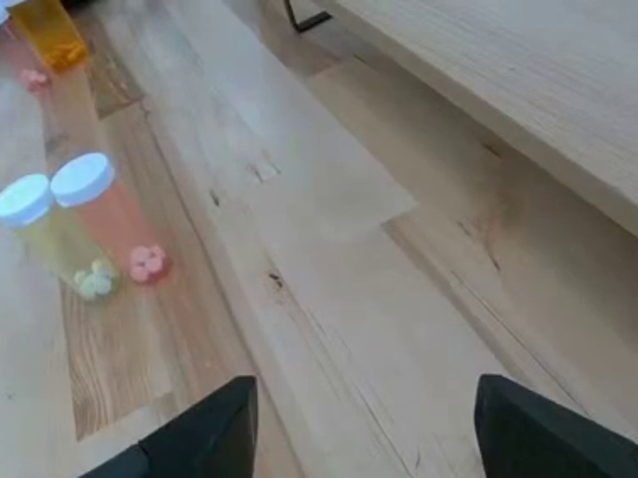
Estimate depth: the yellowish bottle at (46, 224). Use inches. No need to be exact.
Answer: 9 inches
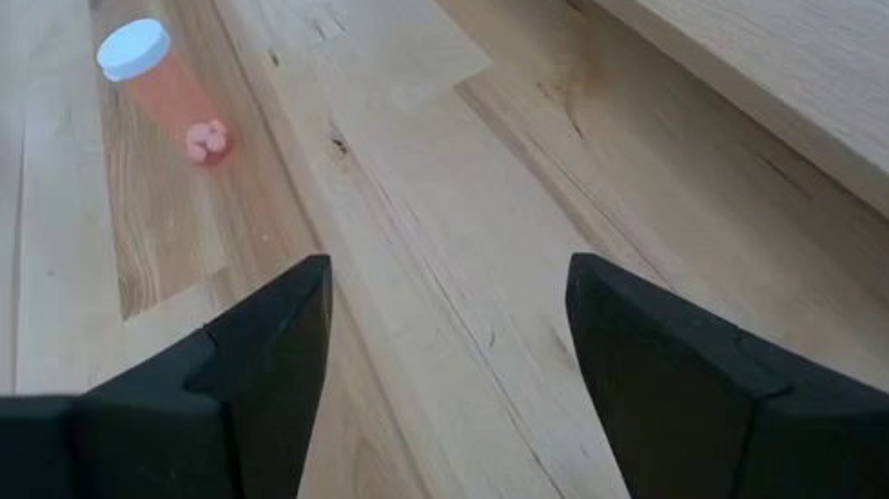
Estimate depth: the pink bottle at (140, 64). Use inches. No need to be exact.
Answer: 9 inches
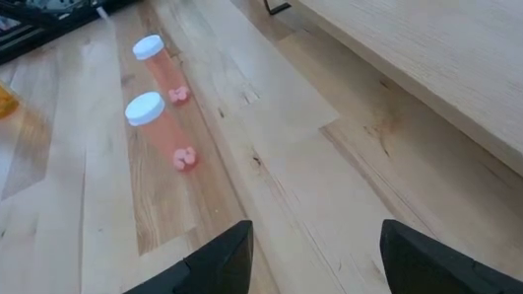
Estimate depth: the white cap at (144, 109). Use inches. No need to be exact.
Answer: 9 inches
